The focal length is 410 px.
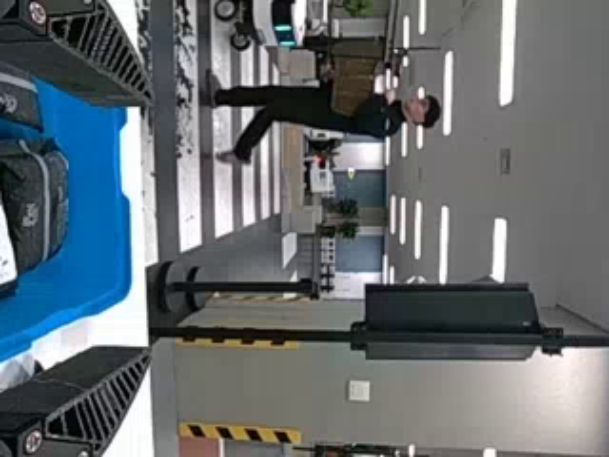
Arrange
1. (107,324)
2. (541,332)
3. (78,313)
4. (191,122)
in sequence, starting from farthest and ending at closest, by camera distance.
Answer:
(191,122), (541,332), (107,324), (78,313)

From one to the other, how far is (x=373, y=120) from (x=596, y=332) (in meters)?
1.977

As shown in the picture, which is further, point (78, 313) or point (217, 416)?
point (217, 416)

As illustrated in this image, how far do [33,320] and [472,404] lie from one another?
2.625 meters

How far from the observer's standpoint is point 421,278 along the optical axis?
806.9 centimetres

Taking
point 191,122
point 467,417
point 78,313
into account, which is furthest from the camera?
point 191,122

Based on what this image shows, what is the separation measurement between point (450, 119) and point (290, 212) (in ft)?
10.043

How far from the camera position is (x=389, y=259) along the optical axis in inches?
458.75

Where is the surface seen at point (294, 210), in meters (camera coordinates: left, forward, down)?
(0.188, 7.527, -0.330)

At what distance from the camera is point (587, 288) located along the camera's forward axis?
9.057 feet

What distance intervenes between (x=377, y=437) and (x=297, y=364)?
66.5 centimetres

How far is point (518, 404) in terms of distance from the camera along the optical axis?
2428mm

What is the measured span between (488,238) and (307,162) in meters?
5.730

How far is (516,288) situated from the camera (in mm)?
1764

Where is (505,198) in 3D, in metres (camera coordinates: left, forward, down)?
(-2.072, 4.227, -0.305)

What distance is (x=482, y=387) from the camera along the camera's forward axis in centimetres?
244.4

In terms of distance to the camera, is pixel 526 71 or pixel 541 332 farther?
pixel 526 71

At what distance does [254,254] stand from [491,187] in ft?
9.236

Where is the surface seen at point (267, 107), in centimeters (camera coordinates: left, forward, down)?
(29.1, 324.4, -95.4)

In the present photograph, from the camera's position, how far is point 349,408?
253.9cm

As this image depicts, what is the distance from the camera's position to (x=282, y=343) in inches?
100.45

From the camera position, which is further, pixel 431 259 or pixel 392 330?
pixel 431 259

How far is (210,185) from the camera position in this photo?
3304mm
